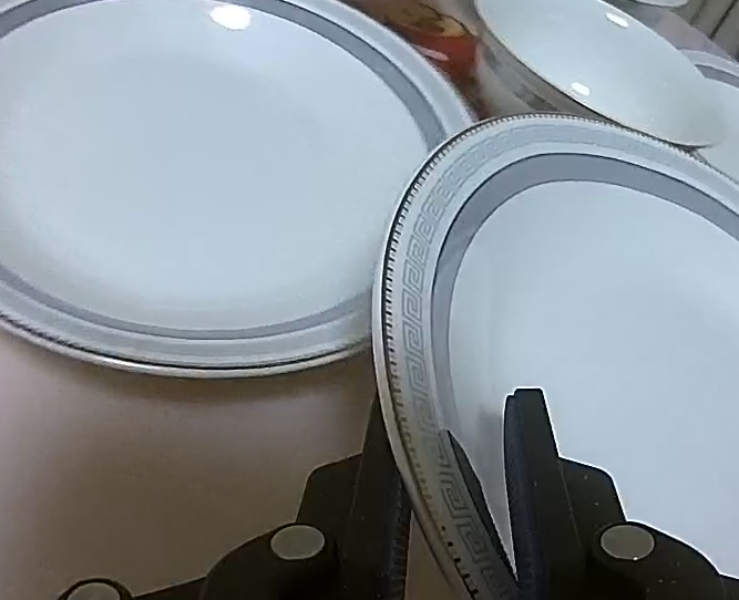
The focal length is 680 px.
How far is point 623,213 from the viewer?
190 millimetres

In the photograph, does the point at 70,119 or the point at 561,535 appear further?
the point at 70,119

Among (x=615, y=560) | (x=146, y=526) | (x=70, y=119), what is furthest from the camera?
(x=70, y=119)

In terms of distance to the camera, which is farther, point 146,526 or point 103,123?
point 103,123

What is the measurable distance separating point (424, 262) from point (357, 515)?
0.064m

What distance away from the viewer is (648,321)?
0.182 m

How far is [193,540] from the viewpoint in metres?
0.166

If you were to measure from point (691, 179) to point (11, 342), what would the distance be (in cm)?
20.4

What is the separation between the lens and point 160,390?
191mm

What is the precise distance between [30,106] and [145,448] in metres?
0.128

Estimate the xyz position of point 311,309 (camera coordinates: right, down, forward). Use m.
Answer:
(-0.017, 0.003, 0.206)

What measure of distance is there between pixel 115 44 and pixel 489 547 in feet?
0.774

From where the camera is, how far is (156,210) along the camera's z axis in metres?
0.219

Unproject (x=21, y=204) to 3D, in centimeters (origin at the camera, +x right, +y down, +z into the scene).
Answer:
(-11.0, -2.7, 20.3)

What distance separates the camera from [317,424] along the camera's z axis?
0.649 ft

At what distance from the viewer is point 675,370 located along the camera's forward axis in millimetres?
177

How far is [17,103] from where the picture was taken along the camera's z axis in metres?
0.221

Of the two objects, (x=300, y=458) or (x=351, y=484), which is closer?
(x=351, y=484)

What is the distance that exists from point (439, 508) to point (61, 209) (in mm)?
160

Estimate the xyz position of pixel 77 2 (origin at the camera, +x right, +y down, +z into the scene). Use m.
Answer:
(-0.121, -0.115, 0.251)

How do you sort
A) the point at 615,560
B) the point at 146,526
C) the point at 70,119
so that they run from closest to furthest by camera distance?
the point at 615,560, the point at 146,526, the point at 70,119

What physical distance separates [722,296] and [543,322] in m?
0.069

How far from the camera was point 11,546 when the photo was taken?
0.492 ft
